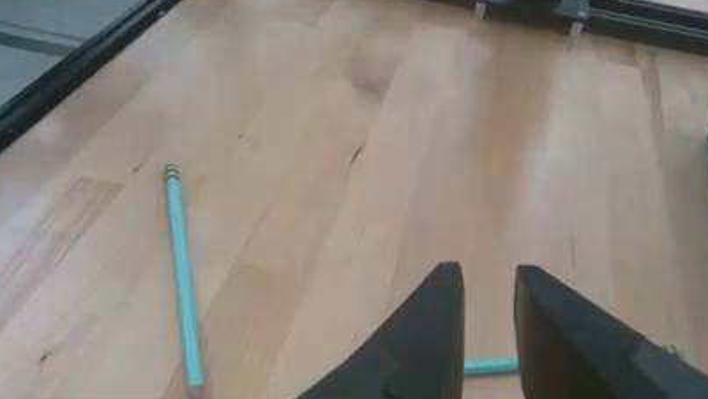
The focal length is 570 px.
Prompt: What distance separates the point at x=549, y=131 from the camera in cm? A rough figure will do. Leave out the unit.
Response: 47

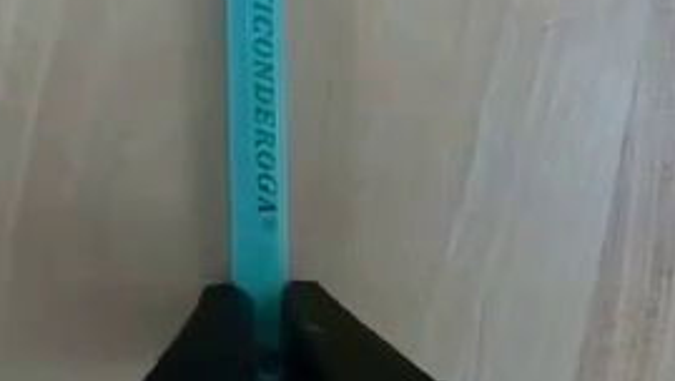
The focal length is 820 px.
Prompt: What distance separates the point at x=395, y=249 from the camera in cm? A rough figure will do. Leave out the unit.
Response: 8

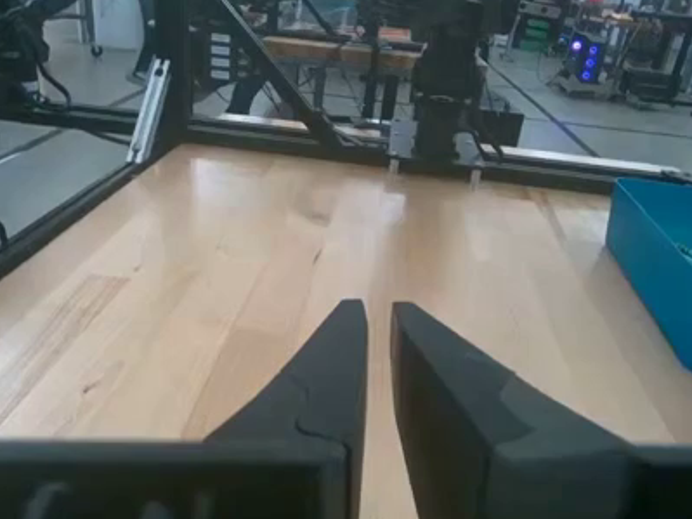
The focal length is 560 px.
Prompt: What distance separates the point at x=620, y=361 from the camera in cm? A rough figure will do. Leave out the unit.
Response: 41

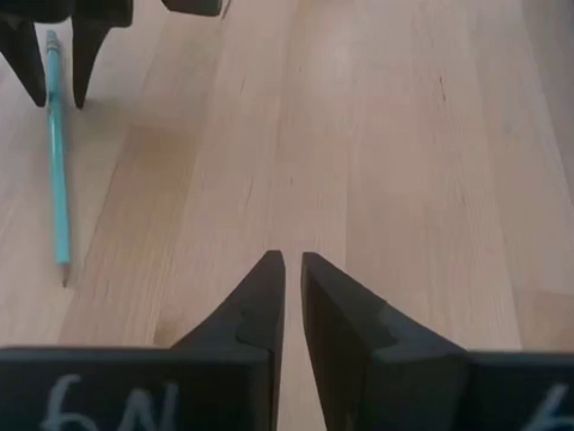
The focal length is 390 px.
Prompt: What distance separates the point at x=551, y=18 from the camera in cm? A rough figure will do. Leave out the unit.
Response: 34

